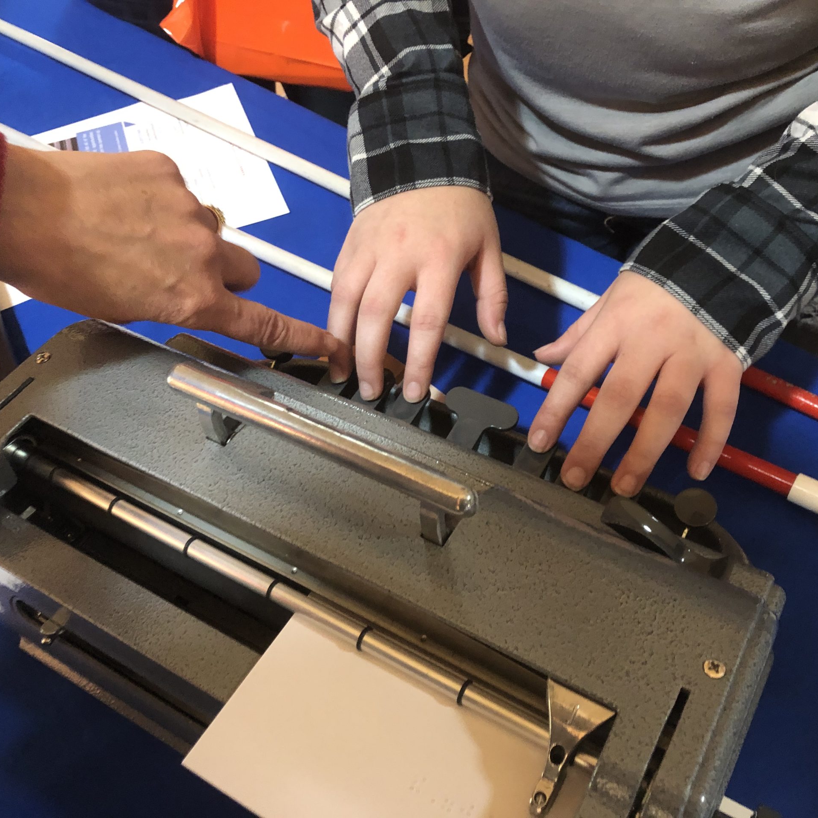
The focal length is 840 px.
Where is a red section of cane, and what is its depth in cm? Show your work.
Pixel: (726, 458)
Edges: (542, 378), (791, 484)
Size in pixels = √((791 − 542)² + (484 − 378)²) = 271 px
Physical size ≈ 14.7 cm
Distance = focal length × physical size ÷ size in pixels = 840 × 14.7 ÷ 271 = 45.6 cm
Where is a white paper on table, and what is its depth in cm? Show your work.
Pixel: (190, 155)
Edges: (36, 137), (262, 159)
Size in pixels = √((262 − 36)² + (159 − 137)²) = 227 px
Physical size ≈ 16.6 cm
Distance = focal length × physical size ÷ size in pixels = 840 × 16.6 ÷ 227 = 61.4 cm
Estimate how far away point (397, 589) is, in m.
0.31
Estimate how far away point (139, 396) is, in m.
0.36
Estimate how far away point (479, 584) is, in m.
0.31
